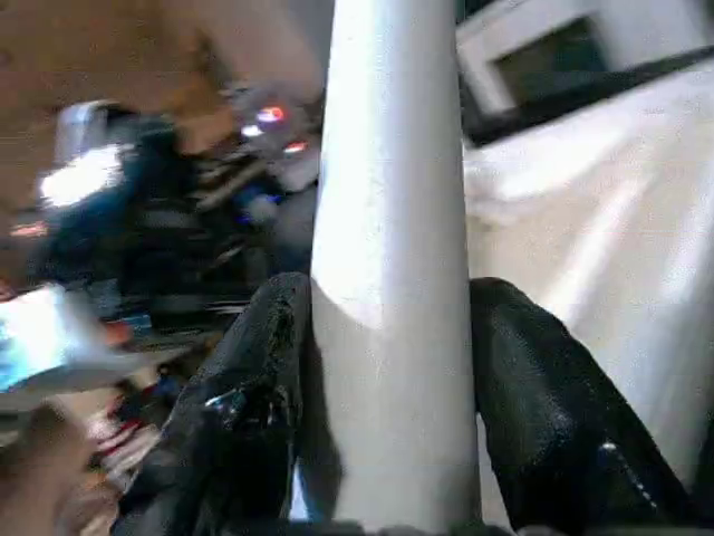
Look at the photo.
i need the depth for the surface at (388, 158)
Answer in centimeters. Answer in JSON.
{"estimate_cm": 10.1}
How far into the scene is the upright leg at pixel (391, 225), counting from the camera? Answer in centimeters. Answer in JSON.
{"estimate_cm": 9.5}
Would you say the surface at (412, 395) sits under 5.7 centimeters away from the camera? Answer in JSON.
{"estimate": false}
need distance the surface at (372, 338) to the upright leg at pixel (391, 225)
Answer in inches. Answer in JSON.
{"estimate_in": 1.0}
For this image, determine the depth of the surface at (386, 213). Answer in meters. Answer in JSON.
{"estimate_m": 0.096}
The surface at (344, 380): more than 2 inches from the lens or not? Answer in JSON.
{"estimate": true}
